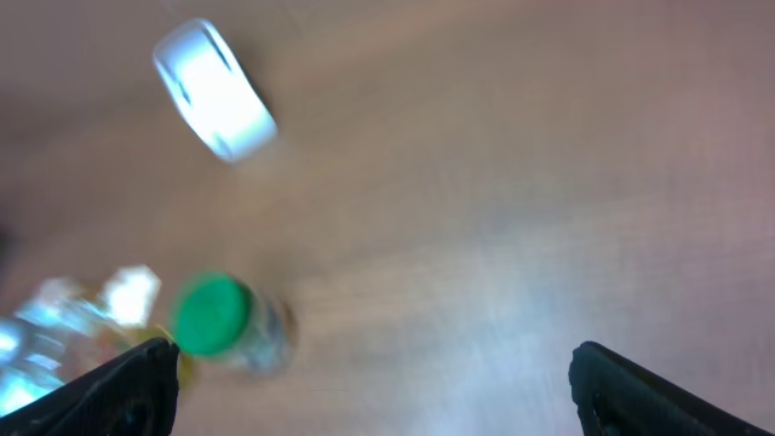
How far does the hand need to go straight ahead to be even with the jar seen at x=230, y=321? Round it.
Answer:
To be level with the jar seen at x=230, y=321, the gripper must still advance 17 centimeters.
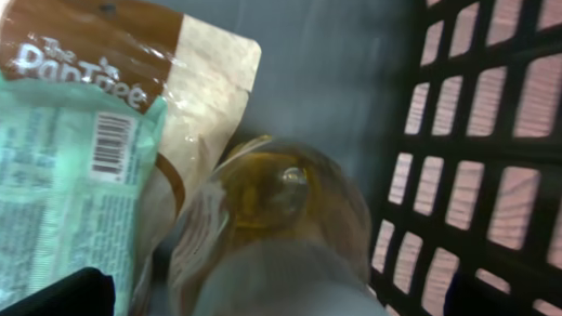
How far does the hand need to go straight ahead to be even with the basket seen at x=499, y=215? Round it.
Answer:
To be level with the basket seen at x=499, y=215, the gripper must still advance 3 centimeters.
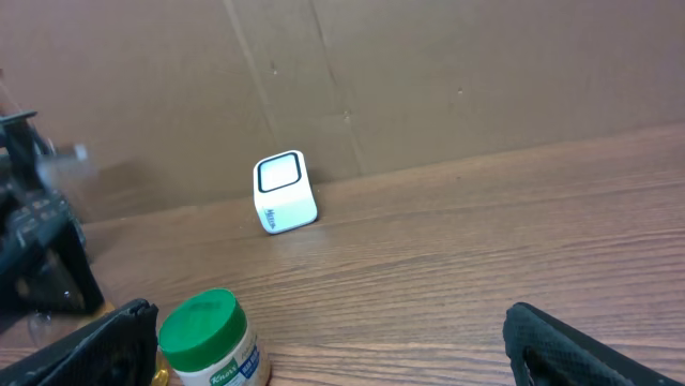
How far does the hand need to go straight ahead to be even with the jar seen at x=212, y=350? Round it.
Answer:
To be level with the jar seen at x=212, y=350, the gripper must still advance 11 centimeters.
